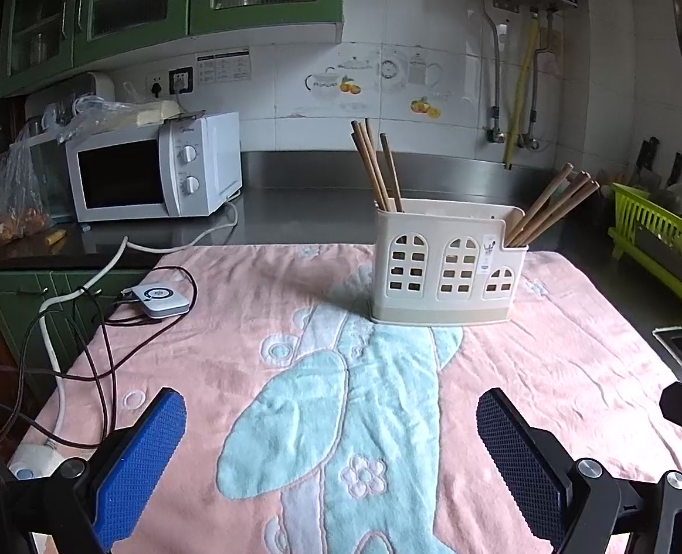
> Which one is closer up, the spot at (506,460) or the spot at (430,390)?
spot at (506,460)
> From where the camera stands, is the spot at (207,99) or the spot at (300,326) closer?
spot at (300,326)
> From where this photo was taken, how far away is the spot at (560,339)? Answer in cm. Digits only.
41.4
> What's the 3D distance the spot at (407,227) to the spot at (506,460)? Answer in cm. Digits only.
32.4
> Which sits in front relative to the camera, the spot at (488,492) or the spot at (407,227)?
spot at (488,492)
